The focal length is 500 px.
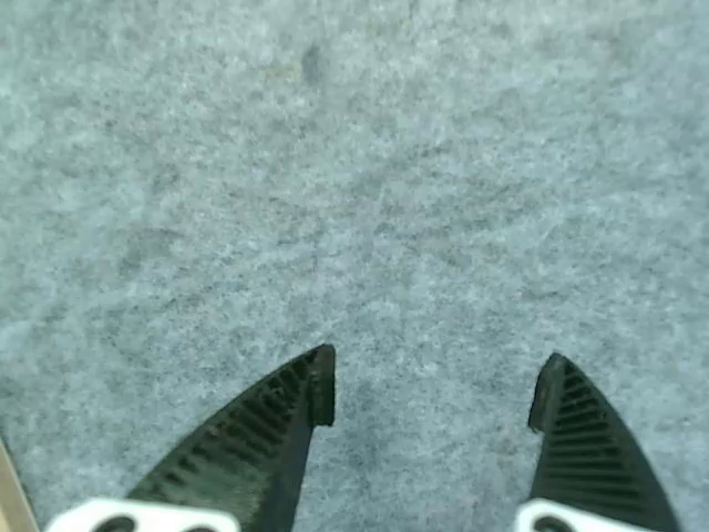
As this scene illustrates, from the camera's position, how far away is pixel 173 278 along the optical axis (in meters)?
0.135

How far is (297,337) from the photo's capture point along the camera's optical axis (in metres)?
0.132

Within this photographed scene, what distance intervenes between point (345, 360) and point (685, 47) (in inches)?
4.58

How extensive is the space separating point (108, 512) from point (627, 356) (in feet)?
0.381

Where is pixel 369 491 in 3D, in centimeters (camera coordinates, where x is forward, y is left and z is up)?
(13.1, -0.1, -5.9)

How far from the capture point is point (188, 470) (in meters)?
0.083

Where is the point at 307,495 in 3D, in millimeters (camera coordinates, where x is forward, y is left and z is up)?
(132, 15, -61)

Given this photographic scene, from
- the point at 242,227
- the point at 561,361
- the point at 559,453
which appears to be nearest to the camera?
the point at 559,453

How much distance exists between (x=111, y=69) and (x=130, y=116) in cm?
1.4

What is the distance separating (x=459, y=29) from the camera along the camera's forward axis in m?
0.129

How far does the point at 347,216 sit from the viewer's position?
13.1 centimetres

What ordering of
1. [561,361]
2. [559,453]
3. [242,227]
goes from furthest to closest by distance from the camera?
[242,227], [561,361], [559,453]

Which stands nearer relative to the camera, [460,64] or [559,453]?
[559,453]

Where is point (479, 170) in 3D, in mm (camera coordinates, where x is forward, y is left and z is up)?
(128, -29, 25)

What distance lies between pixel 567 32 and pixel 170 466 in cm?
13.2

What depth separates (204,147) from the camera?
0.135m

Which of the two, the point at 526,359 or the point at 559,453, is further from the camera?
the point at 526,359

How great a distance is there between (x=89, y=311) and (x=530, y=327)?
0.387 ft

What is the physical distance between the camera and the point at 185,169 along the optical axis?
0.443 feet

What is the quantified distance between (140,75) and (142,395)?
0.087 m

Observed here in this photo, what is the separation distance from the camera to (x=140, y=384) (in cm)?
13.6

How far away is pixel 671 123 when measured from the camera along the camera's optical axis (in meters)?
0.124

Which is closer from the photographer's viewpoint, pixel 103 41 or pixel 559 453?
pixel 559 453
